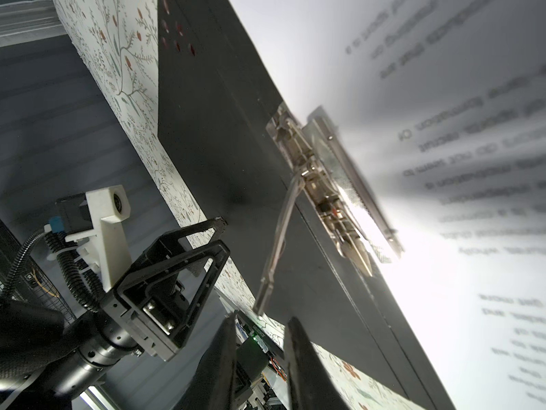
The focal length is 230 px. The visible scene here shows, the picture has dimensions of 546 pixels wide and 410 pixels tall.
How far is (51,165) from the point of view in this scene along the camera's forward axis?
51.1cm

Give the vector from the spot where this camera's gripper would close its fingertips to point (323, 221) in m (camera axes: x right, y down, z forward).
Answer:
(0.032, -0.040, 0.032)

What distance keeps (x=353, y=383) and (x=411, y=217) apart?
21.9cm

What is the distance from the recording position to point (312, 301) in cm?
20.7

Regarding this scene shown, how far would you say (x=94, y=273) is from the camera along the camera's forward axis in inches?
8.32

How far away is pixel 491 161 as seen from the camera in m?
0.068

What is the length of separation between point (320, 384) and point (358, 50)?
0.315 feet

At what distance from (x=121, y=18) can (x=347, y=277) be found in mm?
297

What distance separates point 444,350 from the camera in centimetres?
11.8

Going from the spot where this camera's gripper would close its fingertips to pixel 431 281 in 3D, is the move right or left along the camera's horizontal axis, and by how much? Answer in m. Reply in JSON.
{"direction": "right", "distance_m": 0.074}

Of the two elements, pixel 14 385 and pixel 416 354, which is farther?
pixel 14 385

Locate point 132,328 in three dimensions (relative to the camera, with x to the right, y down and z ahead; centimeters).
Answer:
(-11.2, 9.1, 17.9)

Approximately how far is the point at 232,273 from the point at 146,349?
24.0 cm

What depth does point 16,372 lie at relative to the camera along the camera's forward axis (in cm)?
16.6

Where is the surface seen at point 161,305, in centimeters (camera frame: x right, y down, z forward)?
(-8.7, 7.3, 17.6)

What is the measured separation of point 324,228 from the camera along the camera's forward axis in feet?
0.447

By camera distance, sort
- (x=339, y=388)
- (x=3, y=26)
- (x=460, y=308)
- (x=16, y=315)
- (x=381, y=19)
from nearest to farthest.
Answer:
1. (x=381, y=19)
2. (x=460, y=308)
3. (x=16, y=315)
4. (x=339, y=388)
5. (x=3, y=26)

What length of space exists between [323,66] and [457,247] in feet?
0.264

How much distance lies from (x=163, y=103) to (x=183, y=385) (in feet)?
2.644

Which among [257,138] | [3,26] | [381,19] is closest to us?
[381,19]

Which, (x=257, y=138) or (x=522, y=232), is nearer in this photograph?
(x=522, y=232)

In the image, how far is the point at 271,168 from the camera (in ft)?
0.434

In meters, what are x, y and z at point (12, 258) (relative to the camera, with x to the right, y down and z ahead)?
(-0.452, 0.086, 0.378)

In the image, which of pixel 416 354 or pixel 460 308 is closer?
pixel 460 308

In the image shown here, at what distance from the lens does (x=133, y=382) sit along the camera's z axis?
0.638m

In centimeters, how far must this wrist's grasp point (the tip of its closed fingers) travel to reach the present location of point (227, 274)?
38.5

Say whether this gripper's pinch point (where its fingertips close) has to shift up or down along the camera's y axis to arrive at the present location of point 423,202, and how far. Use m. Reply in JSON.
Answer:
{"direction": "up", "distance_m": 0.050}
